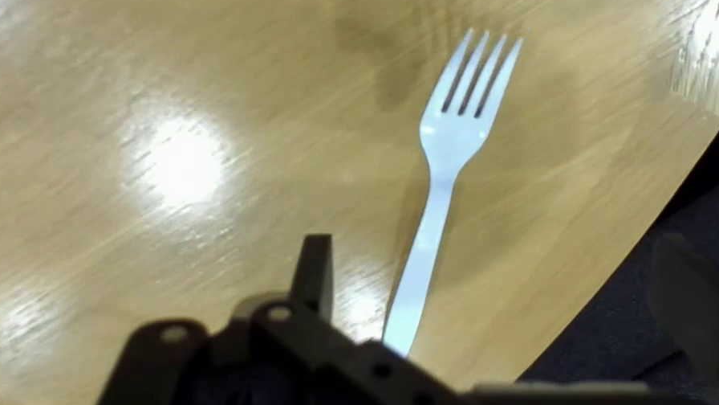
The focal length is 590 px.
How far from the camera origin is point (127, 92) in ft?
0.668

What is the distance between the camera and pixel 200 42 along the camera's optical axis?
19.7cm

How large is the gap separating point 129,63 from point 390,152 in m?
0.095

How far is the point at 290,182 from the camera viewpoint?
0.726 feet

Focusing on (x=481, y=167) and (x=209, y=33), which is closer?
(x=209, y=33)

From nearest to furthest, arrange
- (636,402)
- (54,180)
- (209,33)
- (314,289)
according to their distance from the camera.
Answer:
(636,402)
(314,289)
(209,33)
(54,180)

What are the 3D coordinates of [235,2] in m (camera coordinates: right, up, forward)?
(-0.040, 0.065, 0.191)

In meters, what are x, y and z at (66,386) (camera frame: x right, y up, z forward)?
(-0.127, -0.080, 0.261)

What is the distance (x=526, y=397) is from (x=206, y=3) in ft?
0.512

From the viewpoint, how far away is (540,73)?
20.5 centimetres

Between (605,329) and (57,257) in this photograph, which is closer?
(57,257)

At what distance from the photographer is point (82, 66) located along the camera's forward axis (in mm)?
199

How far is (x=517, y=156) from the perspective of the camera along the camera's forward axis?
22.0cm

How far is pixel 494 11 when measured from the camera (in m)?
0.195

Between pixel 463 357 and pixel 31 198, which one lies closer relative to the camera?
pixel 31 198

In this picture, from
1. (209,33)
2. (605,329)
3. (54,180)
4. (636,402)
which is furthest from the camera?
(605,329)

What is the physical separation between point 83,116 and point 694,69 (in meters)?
0.216

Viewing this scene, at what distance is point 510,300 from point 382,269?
5.8 centimetres

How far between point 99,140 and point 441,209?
0.417ft

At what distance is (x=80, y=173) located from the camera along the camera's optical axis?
217 mm

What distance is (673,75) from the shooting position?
207 mm

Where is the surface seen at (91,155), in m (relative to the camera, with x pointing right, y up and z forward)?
(-0.096, 0.017, 0.214)

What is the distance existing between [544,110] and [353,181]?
7.5 cm
